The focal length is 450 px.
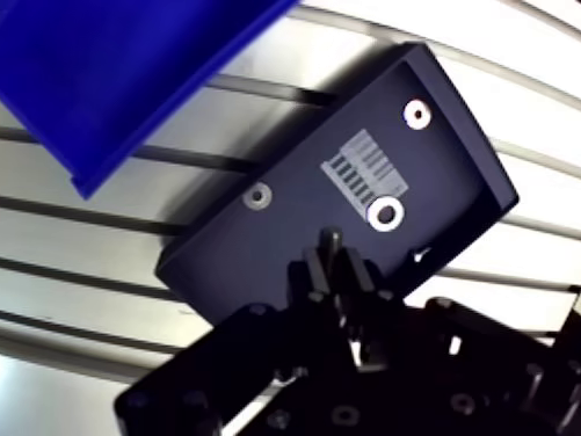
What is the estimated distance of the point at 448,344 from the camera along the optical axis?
114 mm

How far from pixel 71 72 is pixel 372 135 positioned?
0.189m

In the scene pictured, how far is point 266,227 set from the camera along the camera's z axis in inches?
11.17

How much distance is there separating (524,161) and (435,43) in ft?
0.359

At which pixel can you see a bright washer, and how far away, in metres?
[385, 212], 0.288 metres

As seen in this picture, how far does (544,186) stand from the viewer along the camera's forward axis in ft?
0.990

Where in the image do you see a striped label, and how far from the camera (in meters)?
(365, 172), 0.276 meters

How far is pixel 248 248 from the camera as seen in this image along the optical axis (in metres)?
0.288

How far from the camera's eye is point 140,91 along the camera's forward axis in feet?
0.810

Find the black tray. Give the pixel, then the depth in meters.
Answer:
(225, 249), 0.287 meters

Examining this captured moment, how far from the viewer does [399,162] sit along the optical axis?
0.276 meters

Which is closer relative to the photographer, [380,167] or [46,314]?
[380,167]

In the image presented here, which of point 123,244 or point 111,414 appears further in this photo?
point 111,414

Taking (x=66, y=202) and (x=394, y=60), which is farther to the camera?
(x=66, y=202)

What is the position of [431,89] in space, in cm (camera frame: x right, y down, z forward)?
(8.1, -7.2, 23.7)

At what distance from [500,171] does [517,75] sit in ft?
0.259

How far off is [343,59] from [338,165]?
65mm

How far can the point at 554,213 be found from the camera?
1.022 ft

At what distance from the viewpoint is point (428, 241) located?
0.299 meters

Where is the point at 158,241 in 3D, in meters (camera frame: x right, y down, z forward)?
(-0.087, 0.016, 0.286)
